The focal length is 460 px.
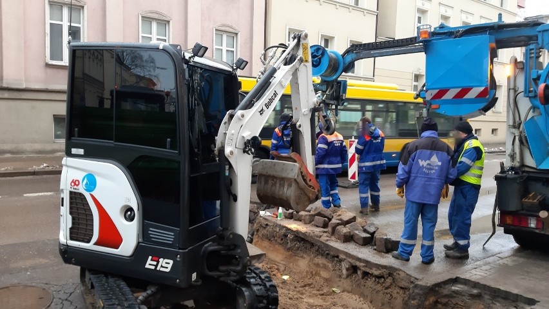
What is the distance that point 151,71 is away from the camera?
136 inches

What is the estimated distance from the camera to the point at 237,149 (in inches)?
139

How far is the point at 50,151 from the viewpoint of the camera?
627 inches

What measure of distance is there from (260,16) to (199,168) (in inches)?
709

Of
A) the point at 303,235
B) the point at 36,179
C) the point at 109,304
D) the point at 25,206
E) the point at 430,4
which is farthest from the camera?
the point at 430,4

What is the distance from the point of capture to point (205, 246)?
3.60m

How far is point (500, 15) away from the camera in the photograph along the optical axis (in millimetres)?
6625

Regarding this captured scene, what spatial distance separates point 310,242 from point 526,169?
2.89m

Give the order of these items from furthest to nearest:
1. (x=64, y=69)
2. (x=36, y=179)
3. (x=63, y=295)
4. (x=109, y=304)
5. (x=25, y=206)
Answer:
(x=64, y=69) > (x=36, y=179) > (x=25, y=206) > (x=63, y=295) > (x=109, y=304)

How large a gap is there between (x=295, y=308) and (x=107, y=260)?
2.27 metres

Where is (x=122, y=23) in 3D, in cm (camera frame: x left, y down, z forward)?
(561, -484, 1694)

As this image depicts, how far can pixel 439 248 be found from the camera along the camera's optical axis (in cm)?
609

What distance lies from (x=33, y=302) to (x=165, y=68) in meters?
2.88

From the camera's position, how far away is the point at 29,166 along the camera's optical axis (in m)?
13.4

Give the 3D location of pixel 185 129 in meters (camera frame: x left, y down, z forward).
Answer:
(0.64, -0.18, 3.33)

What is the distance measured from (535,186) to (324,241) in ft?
8.73

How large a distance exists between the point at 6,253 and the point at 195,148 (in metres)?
4.01

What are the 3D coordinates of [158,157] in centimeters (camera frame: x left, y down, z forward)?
(87, 2, 343)

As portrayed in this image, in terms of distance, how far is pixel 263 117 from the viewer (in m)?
3.78

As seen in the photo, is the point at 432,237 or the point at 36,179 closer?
the point at 432,237

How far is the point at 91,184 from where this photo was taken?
3.60 meters

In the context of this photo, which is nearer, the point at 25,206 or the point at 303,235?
the point at 303,235

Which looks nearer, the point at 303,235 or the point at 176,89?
the point at 176,89
